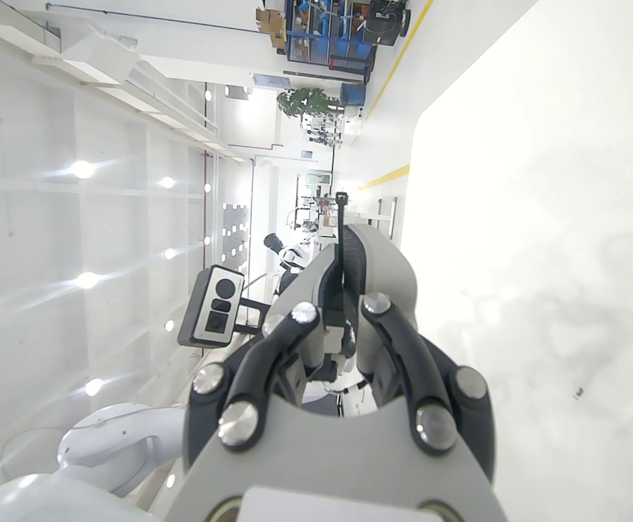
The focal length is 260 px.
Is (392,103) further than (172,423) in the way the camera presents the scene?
Yes

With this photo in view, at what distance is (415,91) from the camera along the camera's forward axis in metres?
2.27

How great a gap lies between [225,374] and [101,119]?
617.0 centimetres

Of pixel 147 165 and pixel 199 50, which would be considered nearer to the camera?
pixel 199 50

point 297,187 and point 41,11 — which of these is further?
point 297,187

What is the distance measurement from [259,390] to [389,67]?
4157mm

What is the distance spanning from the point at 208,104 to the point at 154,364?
6179 mm

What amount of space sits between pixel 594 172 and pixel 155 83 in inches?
258.19

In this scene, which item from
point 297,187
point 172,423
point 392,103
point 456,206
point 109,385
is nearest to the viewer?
point 456,206

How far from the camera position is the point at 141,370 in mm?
5537

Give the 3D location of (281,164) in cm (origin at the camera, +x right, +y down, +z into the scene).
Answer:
(-90.1, -264.6, 692.4)

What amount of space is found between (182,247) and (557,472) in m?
7.04

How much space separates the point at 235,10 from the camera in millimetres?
3925

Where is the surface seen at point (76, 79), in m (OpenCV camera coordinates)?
(-3.687, -2.833, 4.159)

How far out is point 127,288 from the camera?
16.874ft

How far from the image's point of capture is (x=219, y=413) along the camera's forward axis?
71 millimetres

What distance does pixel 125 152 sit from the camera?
495.0cm

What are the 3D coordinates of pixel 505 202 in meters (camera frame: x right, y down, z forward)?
(0.225, -0.070, 0.281)

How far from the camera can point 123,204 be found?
4.97 metres

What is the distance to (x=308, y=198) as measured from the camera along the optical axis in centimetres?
670.2

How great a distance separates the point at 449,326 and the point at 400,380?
380 mm

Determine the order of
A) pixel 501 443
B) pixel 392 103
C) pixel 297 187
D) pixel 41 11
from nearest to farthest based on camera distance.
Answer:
pixel 501 443 → pixel 392 103 → pixel 41 11 → pixel 297 187

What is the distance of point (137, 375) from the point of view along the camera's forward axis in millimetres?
5449
